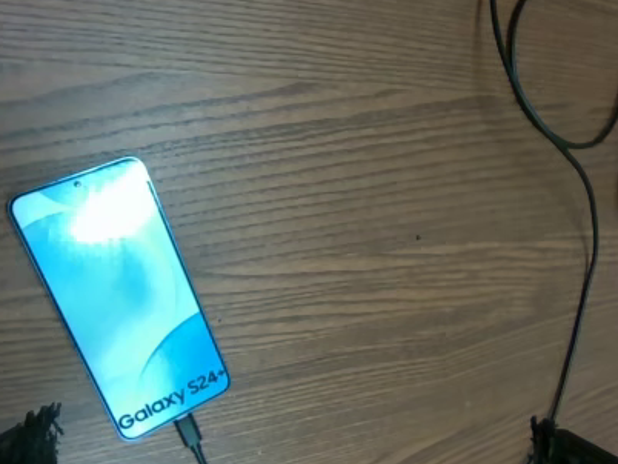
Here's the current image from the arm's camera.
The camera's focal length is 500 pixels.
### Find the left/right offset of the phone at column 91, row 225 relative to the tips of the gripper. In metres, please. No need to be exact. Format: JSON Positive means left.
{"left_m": 0.12}

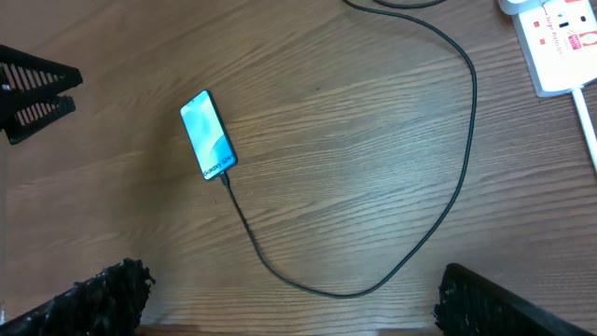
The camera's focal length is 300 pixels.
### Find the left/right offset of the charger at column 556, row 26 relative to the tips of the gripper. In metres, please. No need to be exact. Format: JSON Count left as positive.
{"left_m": -0.29}

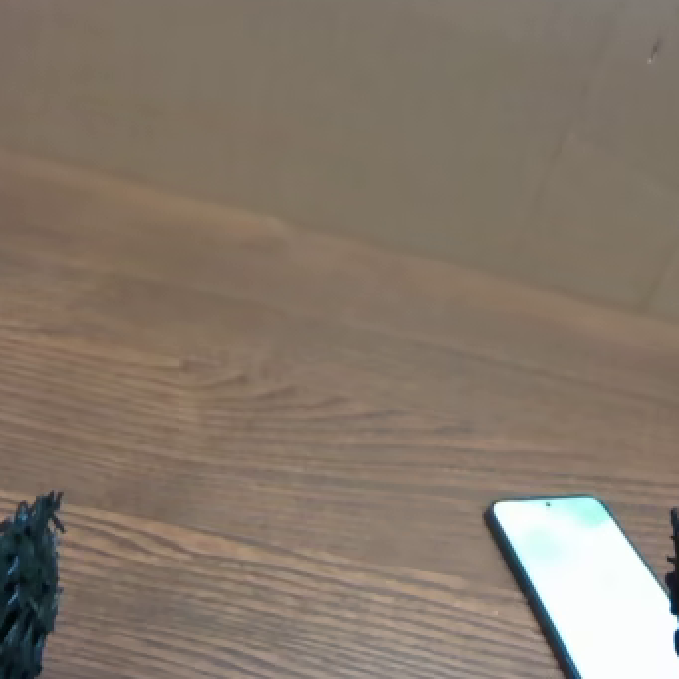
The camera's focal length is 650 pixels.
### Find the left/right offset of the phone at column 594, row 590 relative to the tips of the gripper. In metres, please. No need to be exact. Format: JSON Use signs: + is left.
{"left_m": -0.11}

